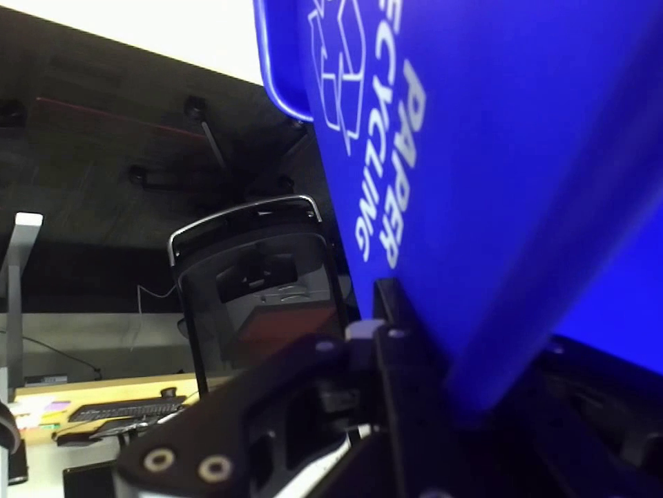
which of the point at [173, 105] and the point at [210, 415] does the camera see from farther away -> point at [173, 105]
Check whether the distance from the camera to the point at [29, 430] is below 0.93 meters. -> No
Between the point at [398, 431] and the point at [256, 133], which is further from where the shot was taken? -> point at [256, 133]
What's the range from the camera to the point at [478, 461] in m? Just the number. -> 0.09
Less than 0.9 meters from the camera: is that where the point at [55, 233] is? -> No
